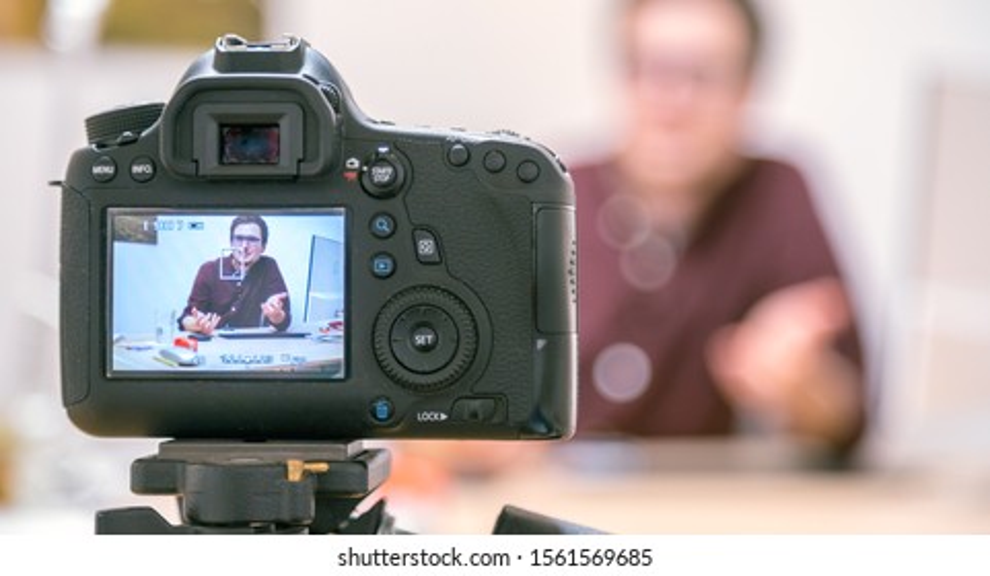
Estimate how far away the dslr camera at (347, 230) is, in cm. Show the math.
Opposite edges: (61, 237), (574, 237)
Physical size ~ 13.6 cm
Size in pixels = 574 - 61 = 513 px
Focal length ~ 2760 px
Distance = focal length * physical size / size in pixels = 2760 * 13.6 / 513 = 73.2 cm
